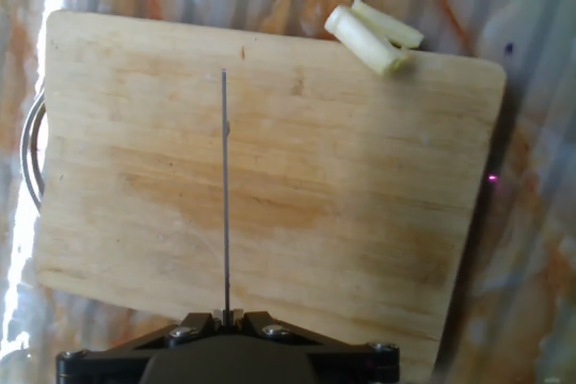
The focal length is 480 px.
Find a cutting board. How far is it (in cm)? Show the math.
Position in the image: (358, 145)
Endpoints: (49, 122), (467, 225)
Apparent span = √((467 − 49)² + (225 − 122)²) = 431 px
Actual span ≈ 32.7 cm
Depth = focal length × actual span ÷ apparent span = 480 × 32.7 ÷ 431 = 36.4 cm
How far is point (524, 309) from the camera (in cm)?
35.0
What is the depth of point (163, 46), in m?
0.358
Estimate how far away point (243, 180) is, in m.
0.364
